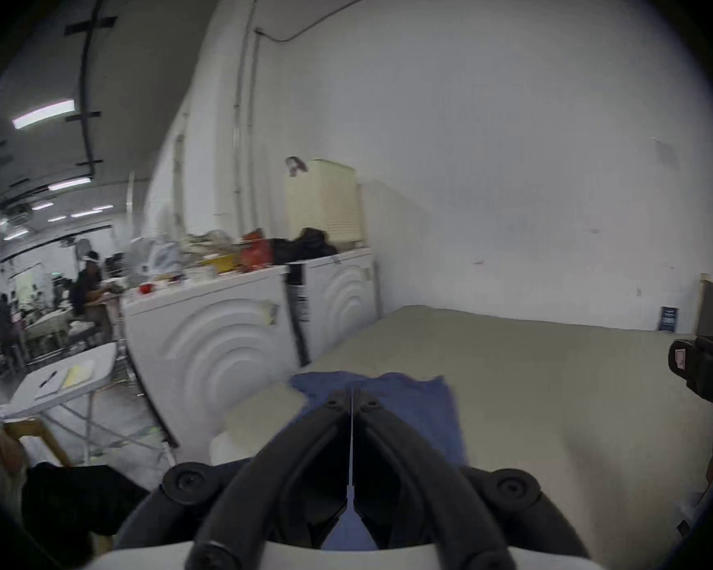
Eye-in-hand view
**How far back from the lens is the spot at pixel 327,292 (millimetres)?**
988 mm.

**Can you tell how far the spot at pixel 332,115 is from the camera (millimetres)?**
1374 mm.

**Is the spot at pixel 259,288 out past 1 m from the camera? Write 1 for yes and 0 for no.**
0

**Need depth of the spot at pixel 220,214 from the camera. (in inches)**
53.8 in.

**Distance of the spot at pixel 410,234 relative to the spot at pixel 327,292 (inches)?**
24.4 in.

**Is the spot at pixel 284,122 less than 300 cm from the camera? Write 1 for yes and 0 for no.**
1

